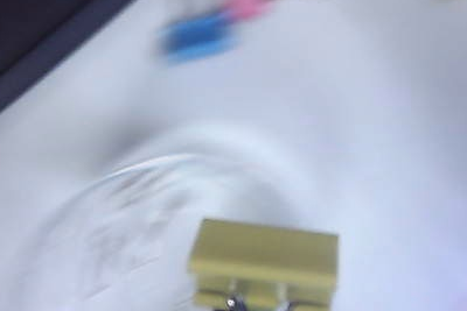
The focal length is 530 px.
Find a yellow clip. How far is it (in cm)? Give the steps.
Pixel: (269, 266)
Opposite edges: (189, 261), (336, 278)
Apparent size = sqrt((336 - 189)^2 + (278 - 261)^2) = 148 px
Physical size ≈ 2.4 cm
Depth = focal length * physical size / apparent size = 530 * 2.4 / 148 = 8.6 cm
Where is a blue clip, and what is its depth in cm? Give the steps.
Pixel: (201, 36)
Opposite edges: (164, 46), (230, 29)
Apparent size = sqrt((230 - 164)^2 + (46 - 29)^2) = 68 px
Physical size ≈ 2.8 cm
Depth = focal length * physical size / apparent size = 530 * 2.8 / 68 = 21.8 cm
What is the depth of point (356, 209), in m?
0.23
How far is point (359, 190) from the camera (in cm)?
22.7
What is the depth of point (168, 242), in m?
0.22
